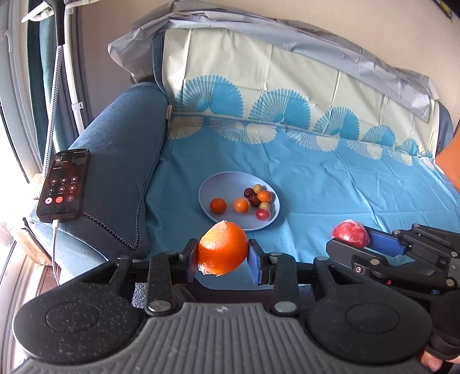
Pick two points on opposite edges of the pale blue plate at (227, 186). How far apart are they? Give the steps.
Physical size ~ 19.8 cm
Edge pixels: (199, 188), (278, 212)
Size in the image = sqrt((278 - 199)**2 + (212 - 188)**2) = 83 px
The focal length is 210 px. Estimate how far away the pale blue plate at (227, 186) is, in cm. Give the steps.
Distance from the camera = focal length * physical size / size in the image = 210 * 19.8 / 83 = 50.1 cm
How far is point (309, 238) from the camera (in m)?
0.46
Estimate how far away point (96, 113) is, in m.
0.93
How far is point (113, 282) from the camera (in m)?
0.07
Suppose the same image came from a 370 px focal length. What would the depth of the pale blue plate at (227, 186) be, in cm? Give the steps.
Distance from the camera = focal length * physical size / size in the image = 370 * 19.8 / 83 = 88.3 cm
